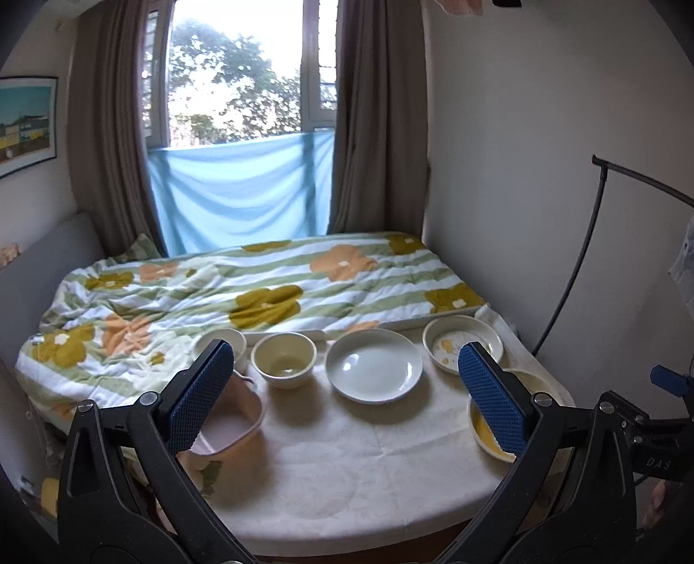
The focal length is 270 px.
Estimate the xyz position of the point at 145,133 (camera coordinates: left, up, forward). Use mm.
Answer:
(1197, 790, 1084)

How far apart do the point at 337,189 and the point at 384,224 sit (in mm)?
363

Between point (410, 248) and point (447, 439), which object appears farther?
point (410, 248)

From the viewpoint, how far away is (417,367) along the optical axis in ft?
1.476

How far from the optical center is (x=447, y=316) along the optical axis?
1.825 ft

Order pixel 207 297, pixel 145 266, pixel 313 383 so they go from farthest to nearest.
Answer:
pixel 145 266 > pixel 207 297 > pixel 313 383

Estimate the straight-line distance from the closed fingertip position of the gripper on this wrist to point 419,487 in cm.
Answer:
30.1

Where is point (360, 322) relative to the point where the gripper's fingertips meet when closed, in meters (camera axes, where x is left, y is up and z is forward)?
(-0.038, -0.143, 0.727)

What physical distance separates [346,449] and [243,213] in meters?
1.445

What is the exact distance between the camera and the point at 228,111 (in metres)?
1.235

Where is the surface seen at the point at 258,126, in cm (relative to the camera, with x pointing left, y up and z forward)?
(51.8, 81.5, 132.6)

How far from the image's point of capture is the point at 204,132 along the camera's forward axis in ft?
4.066

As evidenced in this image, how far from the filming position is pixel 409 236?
4.725 ft

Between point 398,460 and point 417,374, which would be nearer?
point 398,460

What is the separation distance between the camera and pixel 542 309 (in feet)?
2.523

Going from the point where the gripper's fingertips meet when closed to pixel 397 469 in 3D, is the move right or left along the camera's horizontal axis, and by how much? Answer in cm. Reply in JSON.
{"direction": "right", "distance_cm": 6.6}

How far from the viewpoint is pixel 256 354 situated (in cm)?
40.8

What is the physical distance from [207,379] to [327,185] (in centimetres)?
158.9

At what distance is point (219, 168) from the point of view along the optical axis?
4.378 feet

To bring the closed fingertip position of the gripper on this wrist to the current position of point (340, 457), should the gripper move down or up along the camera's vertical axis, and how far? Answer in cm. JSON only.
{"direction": "down", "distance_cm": 23.0}

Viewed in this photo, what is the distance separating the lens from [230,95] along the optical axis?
46.99 inches

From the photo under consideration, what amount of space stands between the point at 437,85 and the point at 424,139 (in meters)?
0.334

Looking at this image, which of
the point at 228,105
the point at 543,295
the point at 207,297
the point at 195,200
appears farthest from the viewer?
the point at 195,200

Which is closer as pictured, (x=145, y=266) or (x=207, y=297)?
(x=207, y=297)

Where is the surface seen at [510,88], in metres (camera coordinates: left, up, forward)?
(-0.610, 0.679, 0.703)

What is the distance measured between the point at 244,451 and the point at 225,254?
1039 mm

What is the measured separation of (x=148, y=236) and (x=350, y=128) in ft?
4.388
